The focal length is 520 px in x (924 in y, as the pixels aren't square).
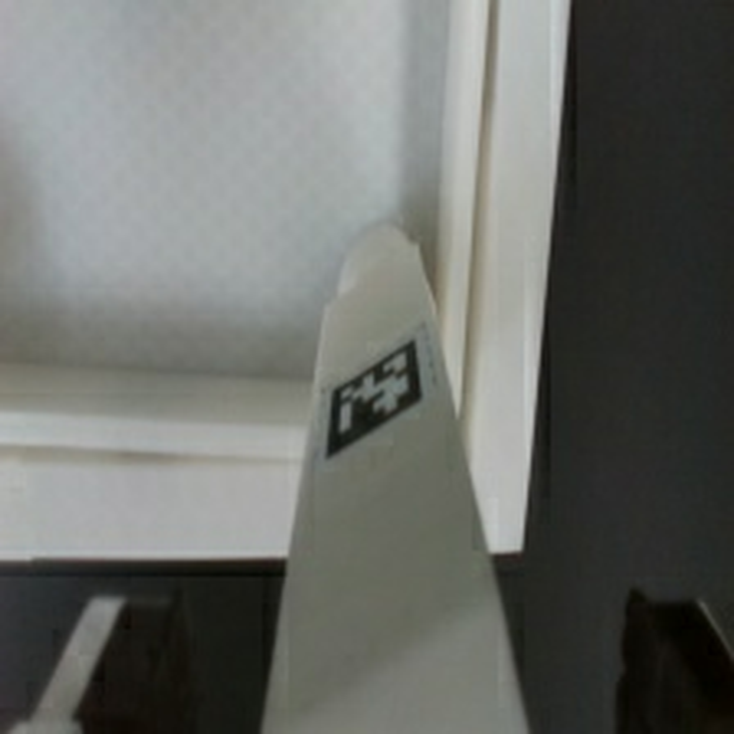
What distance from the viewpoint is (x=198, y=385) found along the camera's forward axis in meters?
0.19

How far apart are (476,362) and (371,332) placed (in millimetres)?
60

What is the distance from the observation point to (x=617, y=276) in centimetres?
20.6

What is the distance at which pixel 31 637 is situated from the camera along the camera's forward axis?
22.3cm

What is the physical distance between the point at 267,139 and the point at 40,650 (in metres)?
0.16

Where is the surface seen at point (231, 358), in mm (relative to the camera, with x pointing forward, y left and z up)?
(199, 54, 1)

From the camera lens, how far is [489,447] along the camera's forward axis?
0.611ft

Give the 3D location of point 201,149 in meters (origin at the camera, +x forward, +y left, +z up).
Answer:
(0.184, 0.061, 0.042)

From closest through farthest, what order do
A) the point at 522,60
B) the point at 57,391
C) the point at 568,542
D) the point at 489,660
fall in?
the point at 489,660, the point at 522,60, the point at 57,391, the point at 568,542

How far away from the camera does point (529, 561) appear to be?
22.9 cm

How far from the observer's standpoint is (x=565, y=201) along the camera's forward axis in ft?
0.65

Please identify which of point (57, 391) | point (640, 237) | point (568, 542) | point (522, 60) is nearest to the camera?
point (522, 60)

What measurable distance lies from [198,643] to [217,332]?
0.276 feet

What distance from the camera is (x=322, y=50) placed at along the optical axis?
180 millimetres

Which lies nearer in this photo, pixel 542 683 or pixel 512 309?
pixel 512 309

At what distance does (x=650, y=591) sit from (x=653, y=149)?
0.11m

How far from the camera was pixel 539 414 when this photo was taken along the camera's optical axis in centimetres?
21.5

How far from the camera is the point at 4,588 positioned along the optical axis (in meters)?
0.22

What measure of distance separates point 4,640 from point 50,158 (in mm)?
124

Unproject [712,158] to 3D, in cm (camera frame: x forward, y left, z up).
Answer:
(19.9, -13.0, 4.4)

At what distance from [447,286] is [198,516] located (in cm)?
9.8

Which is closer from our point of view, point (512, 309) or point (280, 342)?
point (512, 309)
